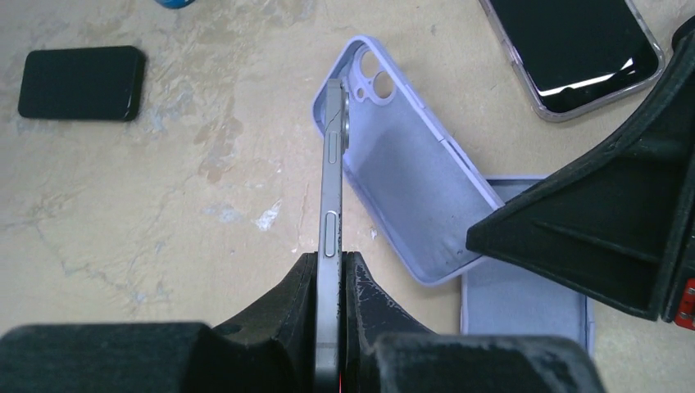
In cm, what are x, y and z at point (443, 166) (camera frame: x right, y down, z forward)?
(5.1, -1.9, 19.7)

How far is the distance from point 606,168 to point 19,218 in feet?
1.59

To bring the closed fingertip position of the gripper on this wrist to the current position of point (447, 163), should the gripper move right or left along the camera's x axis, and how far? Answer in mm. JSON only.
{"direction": "right", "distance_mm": 60}

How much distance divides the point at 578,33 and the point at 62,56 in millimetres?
446

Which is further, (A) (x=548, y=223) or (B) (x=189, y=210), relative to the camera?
(B) (x=189, y=210)

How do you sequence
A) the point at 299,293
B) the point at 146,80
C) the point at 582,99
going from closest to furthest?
the point at 299,293 → the point at 582,99 → the point at 146,80

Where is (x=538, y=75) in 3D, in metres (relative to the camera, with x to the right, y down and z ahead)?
(0.121, -0.081, 0.227)

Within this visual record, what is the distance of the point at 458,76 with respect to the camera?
0.25 m

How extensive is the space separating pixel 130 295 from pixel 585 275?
342mm

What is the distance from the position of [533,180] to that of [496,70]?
0.08 meters

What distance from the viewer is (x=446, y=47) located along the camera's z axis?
0.26 metres

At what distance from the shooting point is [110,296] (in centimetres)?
31.6

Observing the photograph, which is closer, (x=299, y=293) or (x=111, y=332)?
(x=111, y=332)

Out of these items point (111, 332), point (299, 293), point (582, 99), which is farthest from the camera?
point (582, 99)

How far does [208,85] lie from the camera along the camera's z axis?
0.30 meters

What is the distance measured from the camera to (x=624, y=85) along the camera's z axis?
0.21m

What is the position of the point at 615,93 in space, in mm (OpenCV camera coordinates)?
(164, -66, 216)

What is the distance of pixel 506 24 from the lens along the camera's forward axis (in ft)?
0.77

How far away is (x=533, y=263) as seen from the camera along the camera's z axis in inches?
6.44

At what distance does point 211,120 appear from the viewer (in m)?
0.30

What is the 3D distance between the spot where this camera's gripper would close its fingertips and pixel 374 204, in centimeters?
9.5

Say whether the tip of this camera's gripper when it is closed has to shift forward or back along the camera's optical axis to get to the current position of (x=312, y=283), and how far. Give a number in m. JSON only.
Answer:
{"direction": "back", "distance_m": 0.043}

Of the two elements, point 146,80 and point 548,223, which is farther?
point 146,80

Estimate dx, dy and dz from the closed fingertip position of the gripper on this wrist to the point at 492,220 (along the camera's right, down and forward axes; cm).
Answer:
(7.6, -1.5, 2.4)

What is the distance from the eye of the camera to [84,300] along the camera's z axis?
1.060 ft

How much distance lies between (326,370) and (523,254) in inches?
4.69

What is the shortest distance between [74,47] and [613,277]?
47.5 cm
